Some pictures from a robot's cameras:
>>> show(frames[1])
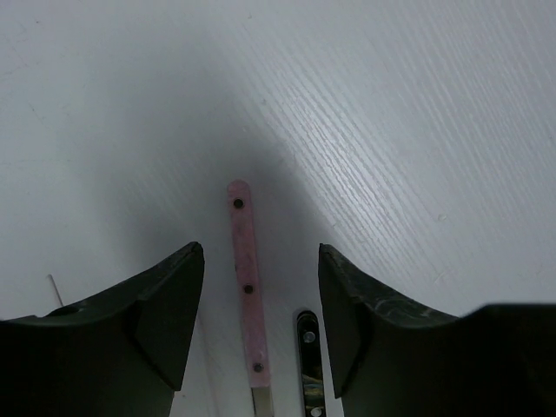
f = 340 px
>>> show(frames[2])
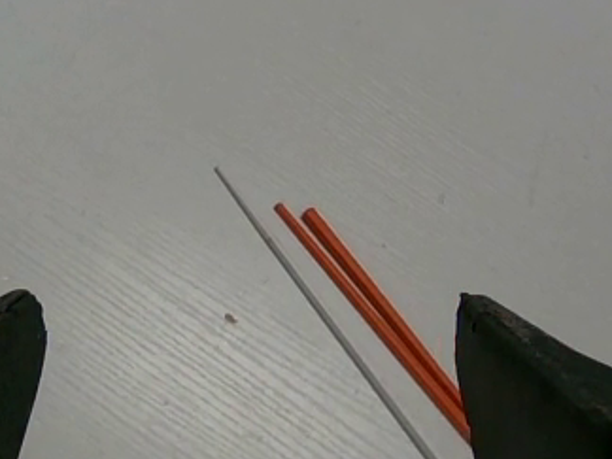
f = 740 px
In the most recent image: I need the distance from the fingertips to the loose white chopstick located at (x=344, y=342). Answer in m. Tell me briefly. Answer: Around 0.255 meters, I'd say.
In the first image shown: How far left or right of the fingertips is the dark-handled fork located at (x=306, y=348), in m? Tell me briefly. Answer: About 0.025 meters right, I think.
